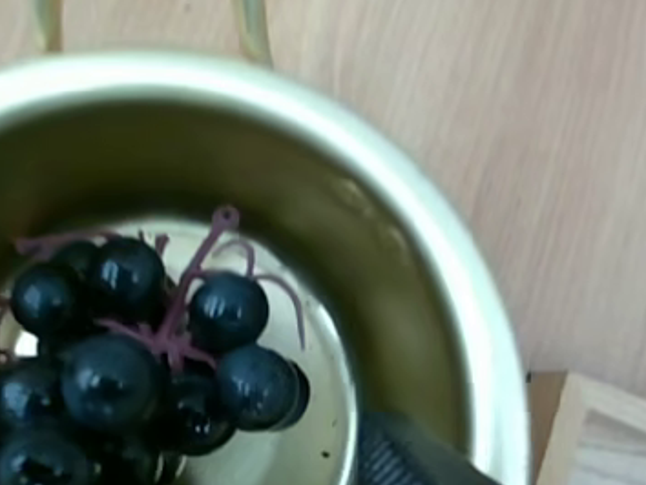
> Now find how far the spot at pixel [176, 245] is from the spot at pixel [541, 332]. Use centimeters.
11.9 cm
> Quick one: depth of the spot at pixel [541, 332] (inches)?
9.2 in
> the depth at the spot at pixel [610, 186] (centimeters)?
24.9 cm
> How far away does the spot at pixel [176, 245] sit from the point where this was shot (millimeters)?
220 mm
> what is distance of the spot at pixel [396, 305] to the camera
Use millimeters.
179 mm
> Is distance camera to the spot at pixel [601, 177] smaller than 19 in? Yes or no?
yes
